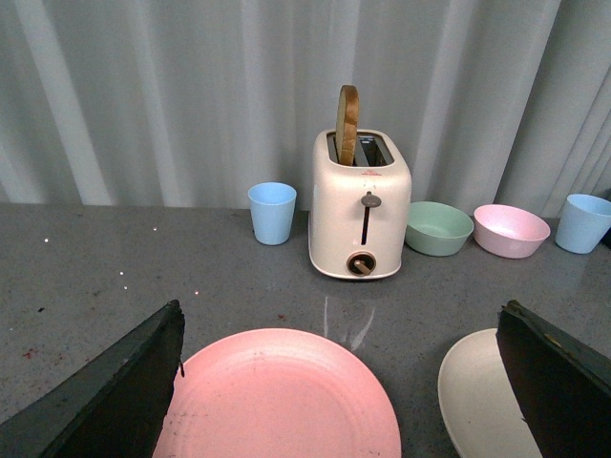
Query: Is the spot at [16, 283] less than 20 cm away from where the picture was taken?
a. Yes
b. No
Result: b
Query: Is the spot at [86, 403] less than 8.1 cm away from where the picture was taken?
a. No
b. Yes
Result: b
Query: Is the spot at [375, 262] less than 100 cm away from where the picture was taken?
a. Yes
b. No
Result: a
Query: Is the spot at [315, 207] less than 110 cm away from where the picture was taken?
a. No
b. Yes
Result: b
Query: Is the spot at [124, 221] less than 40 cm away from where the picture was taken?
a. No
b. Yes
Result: a
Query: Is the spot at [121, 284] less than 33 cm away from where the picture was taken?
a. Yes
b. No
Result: b
